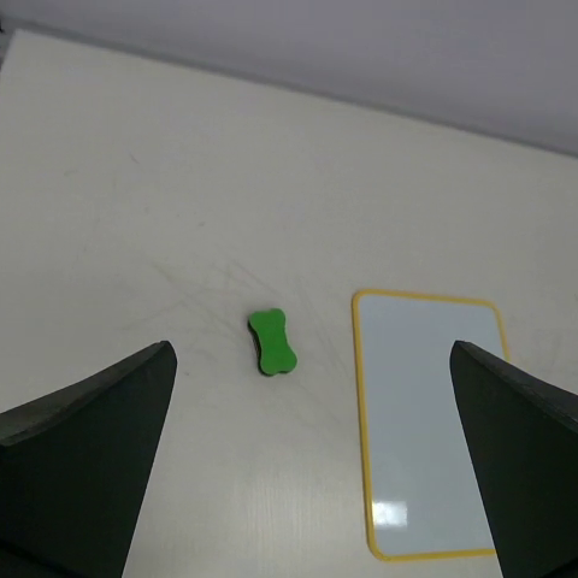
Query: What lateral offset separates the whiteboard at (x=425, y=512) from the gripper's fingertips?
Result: right by 4.6 inches
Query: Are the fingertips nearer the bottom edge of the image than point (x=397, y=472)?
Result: no
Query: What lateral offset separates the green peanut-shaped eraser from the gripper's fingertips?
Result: left by 1.6 inches
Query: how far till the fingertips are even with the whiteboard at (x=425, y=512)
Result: roughly 2.3 inches
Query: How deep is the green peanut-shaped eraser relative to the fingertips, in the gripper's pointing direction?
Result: roughly 7.5 inches
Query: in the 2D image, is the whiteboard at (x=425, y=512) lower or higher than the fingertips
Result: lower
